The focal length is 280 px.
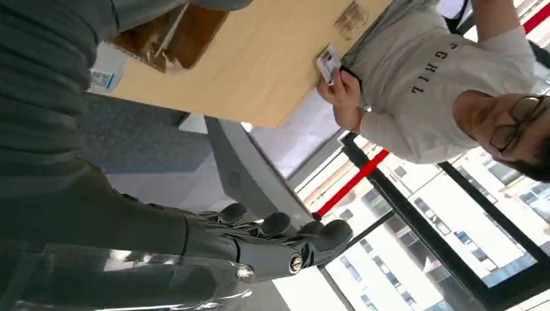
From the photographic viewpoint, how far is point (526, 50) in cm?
65.6

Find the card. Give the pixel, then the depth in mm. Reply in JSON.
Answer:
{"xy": [327, 63], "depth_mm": 642}

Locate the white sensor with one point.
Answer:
[103,72]

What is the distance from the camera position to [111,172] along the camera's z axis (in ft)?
5.443

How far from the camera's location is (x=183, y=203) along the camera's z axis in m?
2.528

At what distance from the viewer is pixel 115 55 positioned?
32.0 cm

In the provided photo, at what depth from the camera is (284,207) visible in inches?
55.08
